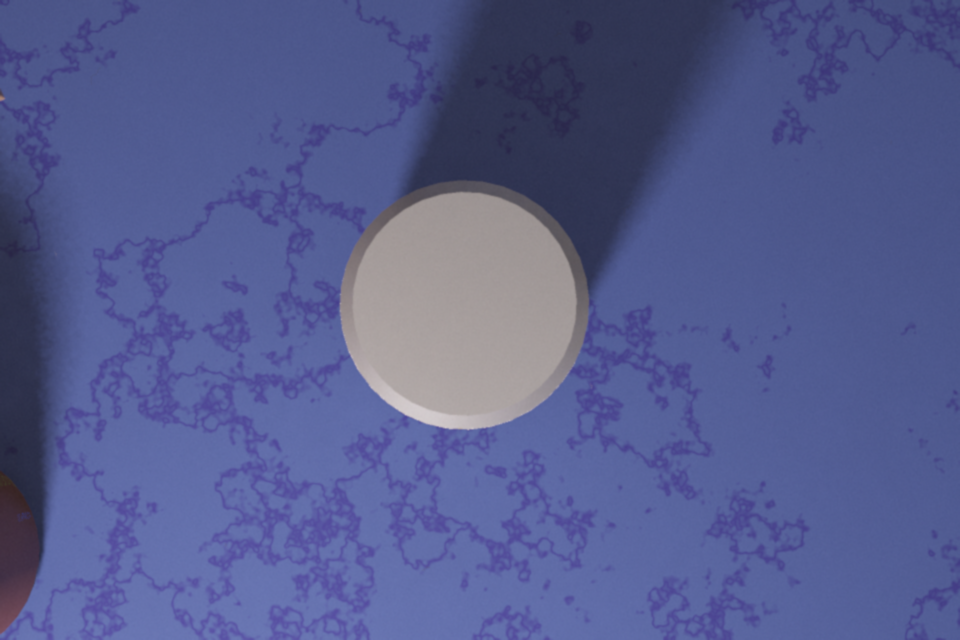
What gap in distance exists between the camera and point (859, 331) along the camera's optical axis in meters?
0.564

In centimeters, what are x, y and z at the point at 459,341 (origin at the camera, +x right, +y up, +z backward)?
(-0.6, -0.6, -45.2)

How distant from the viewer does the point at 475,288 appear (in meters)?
0.453

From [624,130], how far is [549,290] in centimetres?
13.2

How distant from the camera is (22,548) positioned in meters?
0.531

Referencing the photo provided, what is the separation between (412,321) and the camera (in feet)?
1.483

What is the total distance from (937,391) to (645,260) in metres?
0.117

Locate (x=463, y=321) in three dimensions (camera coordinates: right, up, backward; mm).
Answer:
(-5, 0, -452)

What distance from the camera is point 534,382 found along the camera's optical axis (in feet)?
1.482

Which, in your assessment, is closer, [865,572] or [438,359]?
[438,359]

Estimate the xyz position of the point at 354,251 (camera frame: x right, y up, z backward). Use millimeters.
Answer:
(-37, 20, -456)

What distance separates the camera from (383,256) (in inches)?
17.82

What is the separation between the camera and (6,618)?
1.744 feet

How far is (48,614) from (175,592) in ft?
0.152

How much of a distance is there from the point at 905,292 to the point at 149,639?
0.996ft

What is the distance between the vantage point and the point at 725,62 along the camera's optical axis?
56.7 cm

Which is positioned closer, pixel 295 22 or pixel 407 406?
pixel 407 406

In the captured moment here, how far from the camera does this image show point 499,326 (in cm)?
45.2

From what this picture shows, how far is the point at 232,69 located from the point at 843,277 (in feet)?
0.778

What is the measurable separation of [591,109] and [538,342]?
14.3 cm
